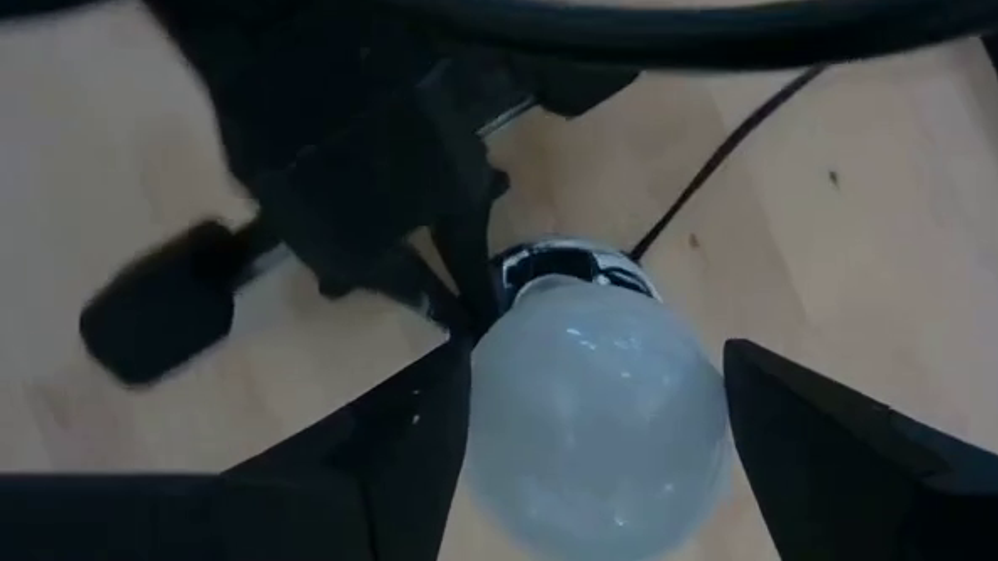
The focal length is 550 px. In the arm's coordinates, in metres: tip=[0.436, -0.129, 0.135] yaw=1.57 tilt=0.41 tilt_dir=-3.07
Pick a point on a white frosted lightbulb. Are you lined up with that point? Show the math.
White frosted lightbulb: pixel (598, 420)
Spot straight below the gripper: (596, 350)
Gap right in the picture ≈ 0.000 m
Gap up in the picture ≈ -0.014 m
Picture right, in the arm's axes = (cos(yaw), sin(yaw)) = (cos(1.57), sin(1.57)) = (0.001, 1.000)
Picture up, in the arm's axes = (-sin(yaw), cos(yaw)) = (-1.000, 0.001)
Move = gap right * picture right + gap up * picture up = 0.000 * (0.001, 1.000) + (-0.014) * (-1.000, 0.001) = (0.014, 0.000) m
Target = tip + move = (0.436, -0.129) + (0.014, 0.000) = (0.450, -0.129) m
Distance to move = sqrt(0.014^2 + 0.000^2) = 0.014 m
Lined up (within 0.02 m)? 0.014 < 0.02, so yes
